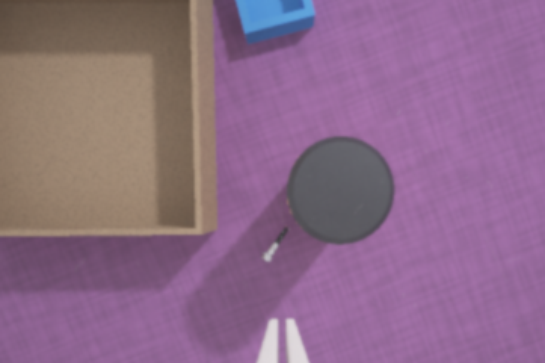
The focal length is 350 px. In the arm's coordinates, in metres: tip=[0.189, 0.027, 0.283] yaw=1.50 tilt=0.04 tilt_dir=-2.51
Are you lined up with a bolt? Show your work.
Bolt: at (275, 245)
Where the gripper would land: (285, 257)
Offset right in the image: about -0.009 m
Offset up in the image: about 0.011 m
Image right, in the arm's axes = (cos(yaw), sin(yaw)) = (cos(1.50), sin(1.50)) = (0.071, 0.997)
Image up, in the arm's axes = (-sin(yaw), cos(yaw)) = (-0.997, 0.071)
Move = offset right * image right + offset up * image up = -0.009 * (0.071, 0.997) + 0.011 * (-0.997, 0.071) = (-0.012, -0.008) m
New position = tip + move = (0.189, 0.027) + (-0.012, -0.008) = (0.177, 0.019) m
Length of the move = sqrt((-0.012)^2 + (-0.008)^2) = 0.014 m
Lined up (within 0.02 m)? 0.014 < 0.02, so yes
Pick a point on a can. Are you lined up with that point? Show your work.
Can: at (340, 189)
Where the gripper would land: (285, 257)
Offset right in the image: about 0.034 m
Offset up in the image: about 0.057 m
Image right, in the arm's axes = (cos(yaw), sin(yaw)) = (cos(1.50), sin(1.50)) = (0.071, 0.997)
Image up, in the arm's axes = (-sin(yaw), cos(yaw)) = (-0.997, 0.071)
Move = offset right * image right + offset up * image up = 0.034 * (0.071, 0.997) + 0.057 * (-0.997, 0.071) = (-0.054, 0.038) m
New position = tip + move = (0.189, 0.027) + (-0.054, 0.038) = (0.135, 0.065) m
Length of the move = sqrt((-0.054)^2 + 0.038^2) = 0.066 m
Lined up (within 0.02 m)? 0.066 >= 0.02, so no
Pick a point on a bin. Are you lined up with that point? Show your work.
Bin: at (64, 93)
Where the gripper would land: (285, 257)
Offset right in the image: about -0.198 m
Offset up in the image: about 0.152 m
Image right, in the arm's axes = (cos(yaw), sin(yaw)) = (cos(1.50), sin(1.50)) = (0.071, 0.997)
Image up, in the arm's axes = (-sin(yaw), cos(yaw)) = (-0.997, 0.071)
Move = offset right * image right + offset up * image up = -0.198 * (0.071, 0.997) + 0.152 * (-0.997, 0.071) = (-0.166, -0.187) m
New position = tip + move = (0.189, 0.027) + (-0.166, -0.187) = (0.023, -0.160) m
Length of the move = sqrt((-0.166)^2 + (-0.187)^2) = 0.250 m
Lined up (within 0.02 m)? 0.250 >= 0.02, so no
